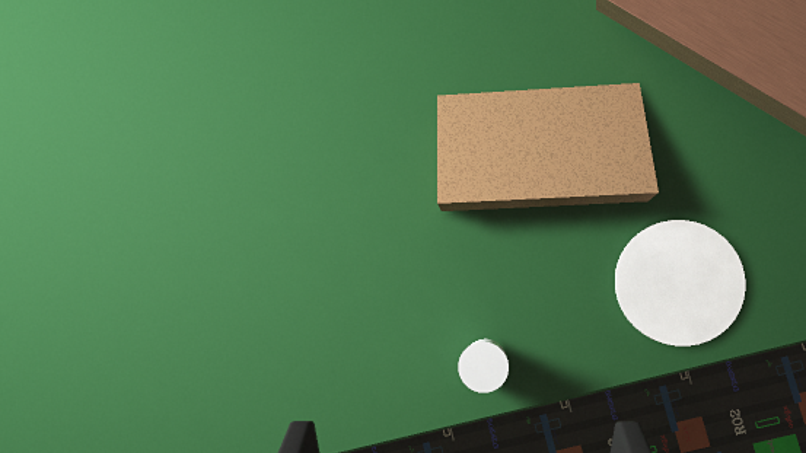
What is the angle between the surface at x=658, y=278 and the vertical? About 90°.
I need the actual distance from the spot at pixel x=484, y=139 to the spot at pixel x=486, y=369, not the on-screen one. About 18.2cm.
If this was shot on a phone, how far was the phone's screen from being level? About 12°.
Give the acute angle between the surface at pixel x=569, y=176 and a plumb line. About 71°.
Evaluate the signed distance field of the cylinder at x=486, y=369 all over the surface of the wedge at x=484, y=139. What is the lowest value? About 10.1cm.
